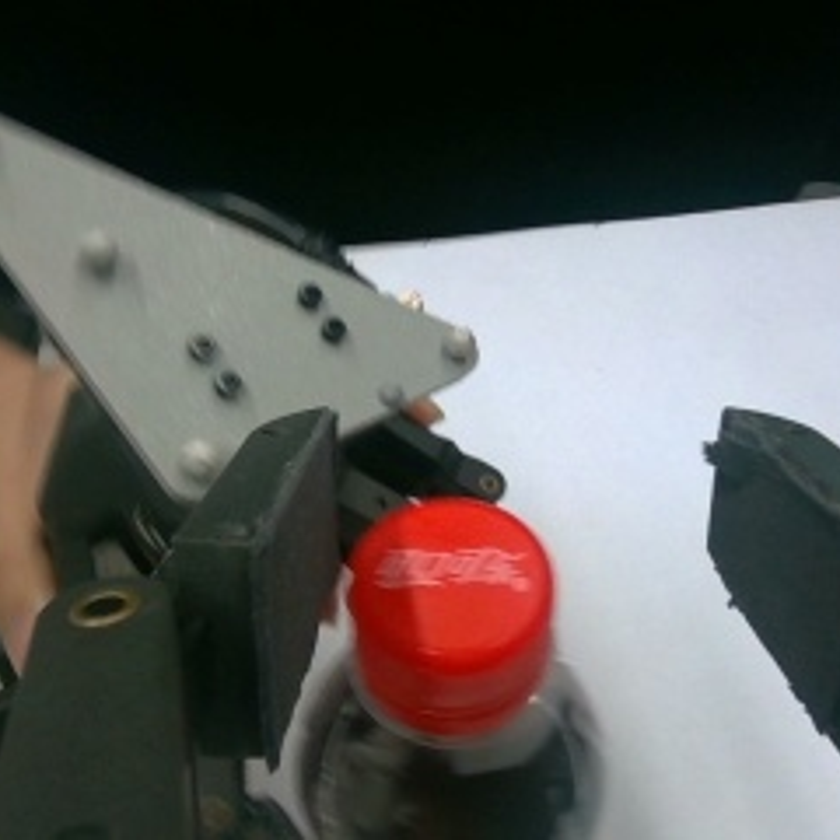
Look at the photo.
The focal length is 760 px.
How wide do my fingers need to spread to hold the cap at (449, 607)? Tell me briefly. The cap at (449, 607) is roughly 30 mm across.
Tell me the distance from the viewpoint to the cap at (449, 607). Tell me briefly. The camera is separated from the cap at (449, 607) by 117 mm.
